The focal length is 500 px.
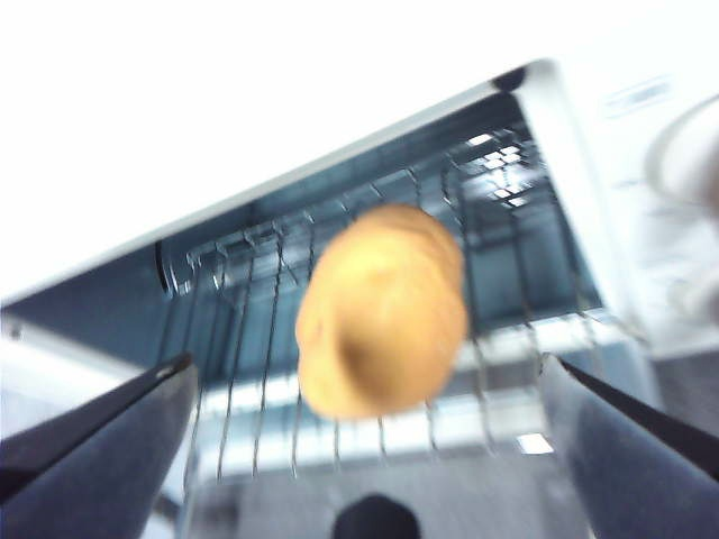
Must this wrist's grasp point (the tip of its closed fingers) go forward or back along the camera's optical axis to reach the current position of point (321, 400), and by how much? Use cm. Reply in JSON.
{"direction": "forward", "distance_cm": 5.5}

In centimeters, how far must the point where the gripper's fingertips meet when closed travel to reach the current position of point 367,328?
4.8

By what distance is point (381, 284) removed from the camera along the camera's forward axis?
183mm

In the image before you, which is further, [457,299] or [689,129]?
[457,299]

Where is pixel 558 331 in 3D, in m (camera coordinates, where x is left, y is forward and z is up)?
(-0.080, 0.213, -0.027)

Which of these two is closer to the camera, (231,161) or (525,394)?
(231,161)

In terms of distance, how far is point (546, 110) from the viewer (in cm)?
11.0

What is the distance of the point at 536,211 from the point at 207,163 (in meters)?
0.216

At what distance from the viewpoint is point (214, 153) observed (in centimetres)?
13.5

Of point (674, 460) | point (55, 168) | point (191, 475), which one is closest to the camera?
point (674, 460)

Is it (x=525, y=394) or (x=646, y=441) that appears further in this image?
(x=525, y=394)

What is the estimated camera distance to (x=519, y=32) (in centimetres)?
9.6

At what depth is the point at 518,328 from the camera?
23.4cm

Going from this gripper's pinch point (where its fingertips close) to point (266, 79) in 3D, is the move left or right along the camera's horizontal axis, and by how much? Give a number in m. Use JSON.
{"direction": "left", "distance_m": 0.025}

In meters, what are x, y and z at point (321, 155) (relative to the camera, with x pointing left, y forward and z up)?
(0.011, 0.120, 0.027)

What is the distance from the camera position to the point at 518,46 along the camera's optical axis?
0.320 ft

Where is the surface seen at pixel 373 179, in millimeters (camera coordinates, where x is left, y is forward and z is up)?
(-3, 342, 60)

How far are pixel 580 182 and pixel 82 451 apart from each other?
123mm

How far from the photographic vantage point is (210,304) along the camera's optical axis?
0.376 m

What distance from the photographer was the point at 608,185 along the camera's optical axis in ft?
0.430

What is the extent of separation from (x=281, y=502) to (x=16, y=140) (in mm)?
249

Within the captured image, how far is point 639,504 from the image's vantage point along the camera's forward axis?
8.7cm

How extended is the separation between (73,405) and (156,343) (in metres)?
0.057

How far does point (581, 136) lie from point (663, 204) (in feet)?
0.127

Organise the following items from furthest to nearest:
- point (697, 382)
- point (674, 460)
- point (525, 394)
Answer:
1. point (525, 394)
2. point (697, 382)
3. point (674, 460)

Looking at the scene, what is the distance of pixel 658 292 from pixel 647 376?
8.6 cm

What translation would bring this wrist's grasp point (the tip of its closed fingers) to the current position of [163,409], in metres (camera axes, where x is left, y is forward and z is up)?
(0.042, -0.030, -0.003)
